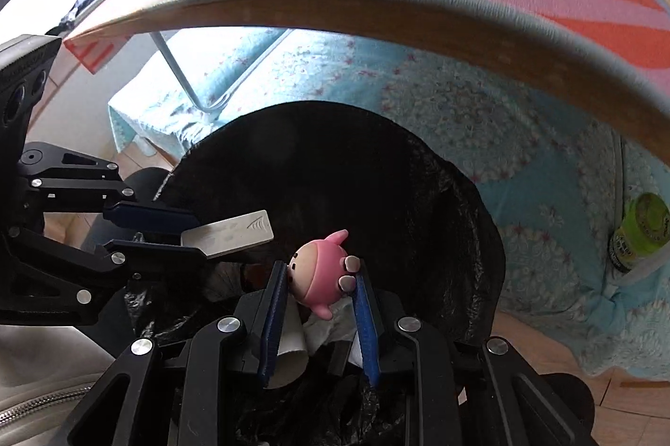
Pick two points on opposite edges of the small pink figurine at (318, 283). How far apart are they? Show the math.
Actual span ≈ 3.2 cm
Opposite edges: (317, 239), (320, 318)
Apparent span = sqrt((320 - 317)^2 + (318 - 239)^2) = 79 px
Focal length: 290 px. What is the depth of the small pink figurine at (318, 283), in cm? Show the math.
Distance = focal length * actual span / apparent span = 290 * 3.2 / 79 = 11.7 cm
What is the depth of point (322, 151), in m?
0.209
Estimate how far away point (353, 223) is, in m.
0.237
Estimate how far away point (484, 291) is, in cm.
12.2
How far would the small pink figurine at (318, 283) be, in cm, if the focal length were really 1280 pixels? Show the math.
Distance = focal length * actual span / apparent span = 1280 * 3.2 / 79 = 51.8 cm
